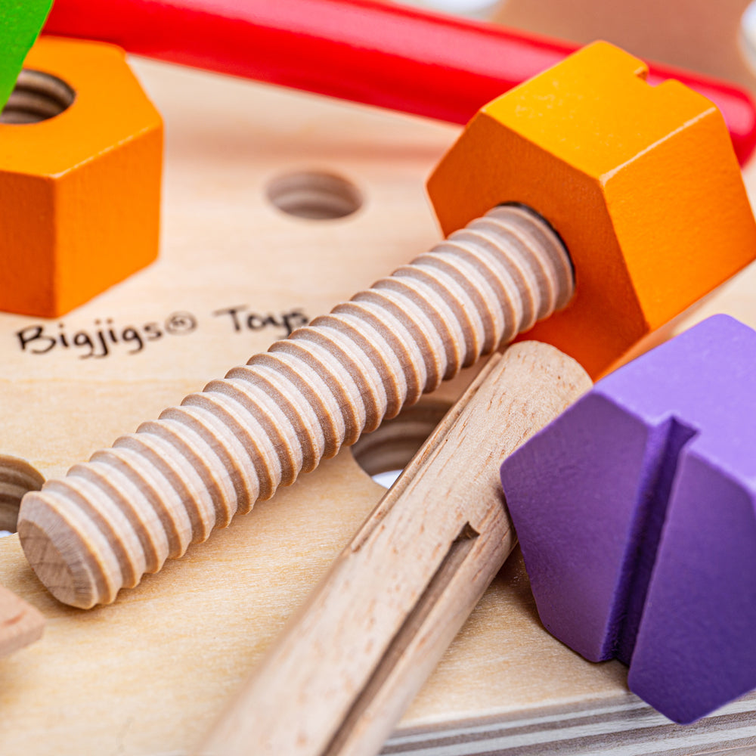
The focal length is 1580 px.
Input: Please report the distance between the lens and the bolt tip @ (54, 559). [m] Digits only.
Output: 0.171
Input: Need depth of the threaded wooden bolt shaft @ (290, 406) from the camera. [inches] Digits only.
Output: 7.2
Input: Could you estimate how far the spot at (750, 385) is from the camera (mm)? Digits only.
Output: 167
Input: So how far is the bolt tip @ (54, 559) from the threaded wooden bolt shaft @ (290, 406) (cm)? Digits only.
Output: 3.2
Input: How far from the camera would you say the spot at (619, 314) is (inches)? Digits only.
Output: 8.0
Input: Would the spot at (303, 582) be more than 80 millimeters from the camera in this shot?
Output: Yes.
